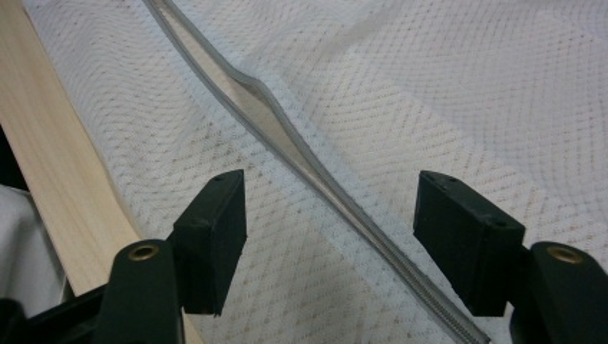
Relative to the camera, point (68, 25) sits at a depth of 21.9 centimeters.
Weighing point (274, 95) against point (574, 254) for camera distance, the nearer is point (574, 254).
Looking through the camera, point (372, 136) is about 17.4 centimeters away.
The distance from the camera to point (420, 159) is 16.7 centimeters.
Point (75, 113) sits 18.5 centimeters from the camera.
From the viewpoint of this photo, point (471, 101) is 18.8 centimeters away.
